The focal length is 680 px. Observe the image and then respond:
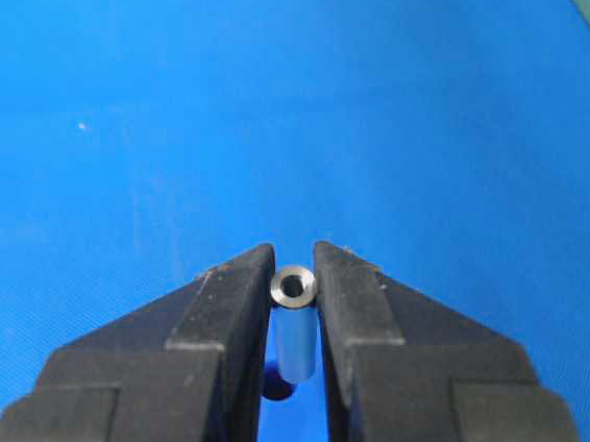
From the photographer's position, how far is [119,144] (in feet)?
1.05

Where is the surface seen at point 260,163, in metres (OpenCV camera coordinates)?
(-0.016, -0.027, 0.318)

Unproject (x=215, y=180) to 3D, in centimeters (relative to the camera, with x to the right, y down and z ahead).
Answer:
(-3.7, -1.8, 31.1)

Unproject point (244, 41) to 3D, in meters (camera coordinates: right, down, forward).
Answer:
(-0.027, -0.096, 0.364)

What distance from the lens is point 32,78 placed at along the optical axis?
0.34 m

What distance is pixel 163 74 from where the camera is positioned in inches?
13.67

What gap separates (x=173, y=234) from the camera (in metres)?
0.29

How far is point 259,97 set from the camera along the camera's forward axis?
1.119 feet

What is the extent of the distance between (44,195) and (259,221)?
0.317ft

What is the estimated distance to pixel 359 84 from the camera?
349 millimetres

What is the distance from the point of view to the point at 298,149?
32.3 centimetres

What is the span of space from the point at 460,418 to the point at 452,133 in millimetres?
270

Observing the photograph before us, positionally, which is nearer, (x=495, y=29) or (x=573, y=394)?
(x=573, y=394)

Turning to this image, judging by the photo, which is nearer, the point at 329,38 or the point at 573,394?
the point at 573,394

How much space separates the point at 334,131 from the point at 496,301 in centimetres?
11.1

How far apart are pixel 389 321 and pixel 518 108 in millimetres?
273

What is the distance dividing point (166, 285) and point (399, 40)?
0.622 feet

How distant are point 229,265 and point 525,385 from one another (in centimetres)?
7.0

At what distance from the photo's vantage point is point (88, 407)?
8.0cm

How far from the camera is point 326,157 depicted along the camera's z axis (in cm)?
32.1
